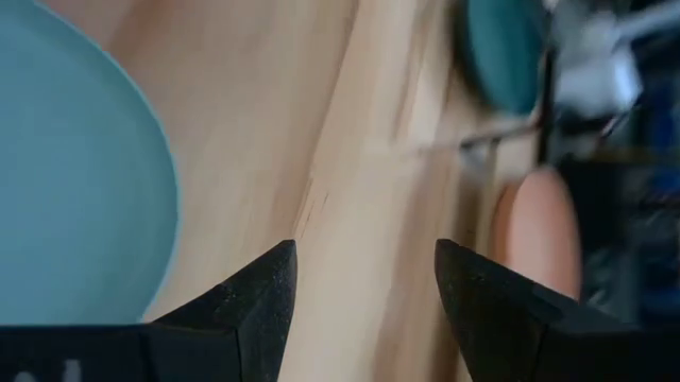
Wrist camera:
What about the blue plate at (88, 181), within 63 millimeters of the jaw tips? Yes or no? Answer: No.
